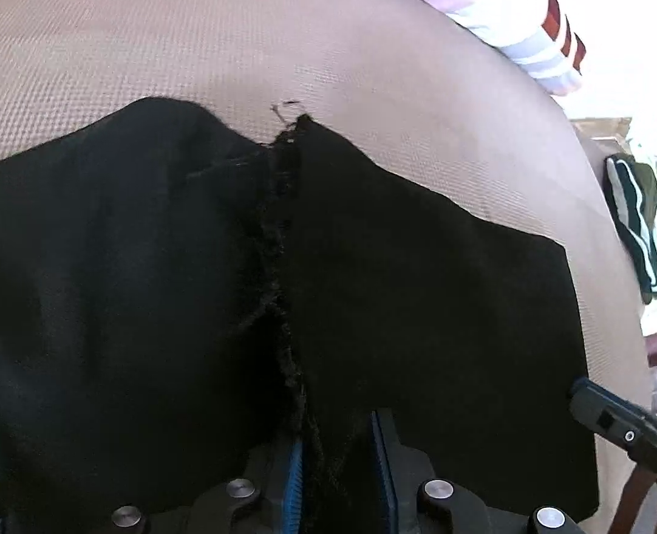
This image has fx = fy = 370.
Of the point at (215, 349) and the point at (461, 356), the one with the larger depth is the point at (461, 356).
Seen from the camera, the point at (43, 525) lies at a depth of 0.06 metres.
As the crow flies, the point at (526, 293) to the point at (433, 489) is 0.18 metres.
Relative to the camera, the point at (526, 293) sits at a depth of 0.21 metres.
